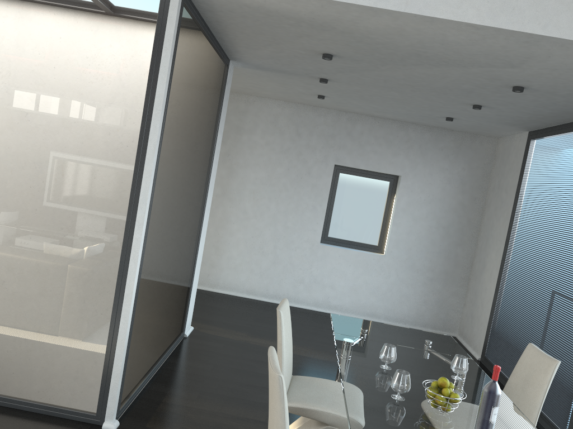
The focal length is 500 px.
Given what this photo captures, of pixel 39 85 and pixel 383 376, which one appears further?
pixel 39 85

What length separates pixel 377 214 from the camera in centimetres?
685

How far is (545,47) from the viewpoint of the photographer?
9.28 feet

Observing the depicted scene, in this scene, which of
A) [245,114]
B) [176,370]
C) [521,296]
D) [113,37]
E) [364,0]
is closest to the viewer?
[364,0]

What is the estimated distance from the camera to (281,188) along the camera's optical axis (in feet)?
21.9

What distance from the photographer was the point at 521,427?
237 cm

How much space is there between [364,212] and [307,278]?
3.93 feet

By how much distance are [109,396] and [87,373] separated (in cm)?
20

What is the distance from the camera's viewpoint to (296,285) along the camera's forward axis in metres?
6.75

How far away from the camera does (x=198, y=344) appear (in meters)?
4.71

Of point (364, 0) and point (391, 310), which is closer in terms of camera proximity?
point (364, 0)

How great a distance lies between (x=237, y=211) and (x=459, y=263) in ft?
10.0

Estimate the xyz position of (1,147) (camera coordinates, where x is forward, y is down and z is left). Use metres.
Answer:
(2.98, -0.41, 1.71)

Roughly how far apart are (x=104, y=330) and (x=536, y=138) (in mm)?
4755

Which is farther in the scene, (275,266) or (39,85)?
(275,266)

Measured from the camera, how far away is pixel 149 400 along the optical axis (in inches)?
137

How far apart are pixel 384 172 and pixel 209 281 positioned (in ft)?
9.16

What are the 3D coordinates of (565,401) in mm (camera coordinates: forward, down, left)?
(3985, 1503, -2240)

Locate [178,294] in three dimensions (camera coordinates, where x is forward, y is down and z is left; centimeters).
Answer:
(430, 69, 93)

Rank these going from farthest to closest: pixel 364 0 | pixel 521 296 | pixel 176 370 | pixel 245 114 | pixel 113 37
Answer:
pixel 245 114, pixel 521 296, pixel 176 370, pixel 113 37, pixel 364 0

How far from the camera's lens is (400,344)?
10.9ft

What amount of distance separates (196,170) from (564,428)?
3.62 meters

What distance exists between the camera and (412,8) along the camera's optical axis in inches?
105
